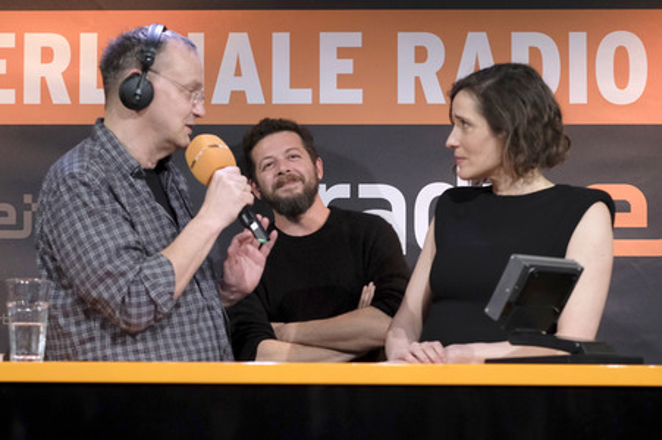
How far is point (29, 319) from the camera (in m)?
1.755
